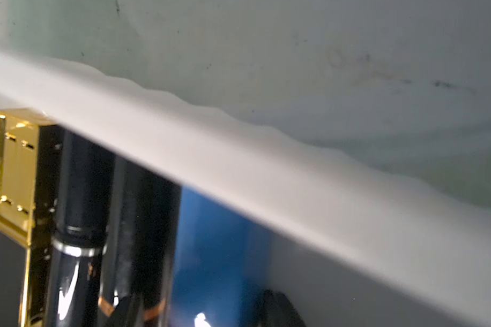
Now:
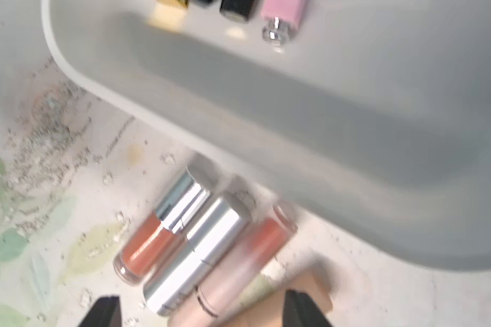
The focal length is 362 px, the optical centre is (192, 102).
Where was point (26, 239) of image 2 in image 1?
out of view
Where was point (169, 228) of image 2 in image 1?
out of view
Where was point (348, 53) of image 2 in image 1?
out of view
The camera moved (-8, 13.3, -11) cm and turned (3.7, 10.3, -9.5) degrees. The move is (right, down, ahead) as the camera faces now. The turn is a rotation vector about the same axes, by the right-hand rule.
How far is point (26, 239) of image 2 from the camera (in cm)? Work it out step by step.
Match in image 1: out of view, so can't triangulate
Depth by eye ≈ 26.9 cm
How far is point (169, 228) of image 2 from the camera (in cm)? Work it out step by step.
Match in image 1: out of view, so can't triangulate
Depth by eye ≈ 21.1 cm
